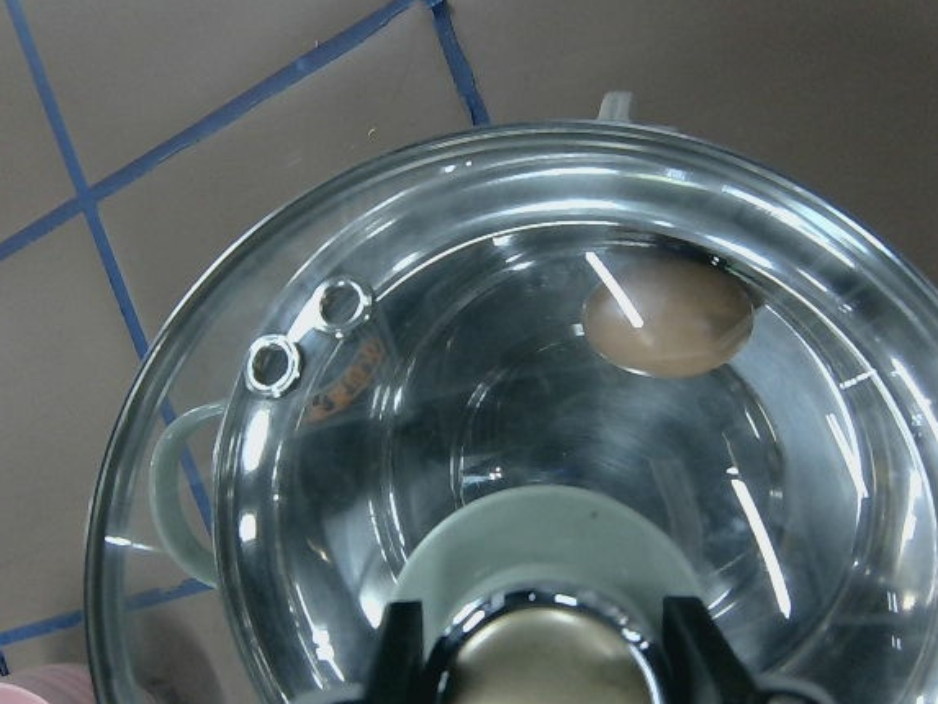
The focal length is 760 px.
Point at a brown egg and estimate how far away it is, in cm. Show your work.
Location: (668, 316)
Endpoints: (583, 313), (751, 320)
Span in the image = sqrt((751 - 583)^2 + (320 - 313)^2) = 168 px
Actual span ≈ 4.8 cm
Depth = focal length * actual span / span in the image = 760 * 4.8 / 168 = 21.7 cm
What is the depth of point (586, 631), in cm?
13.2
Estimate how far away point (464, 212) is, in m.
0.206
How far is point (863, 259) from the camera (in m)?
0.177
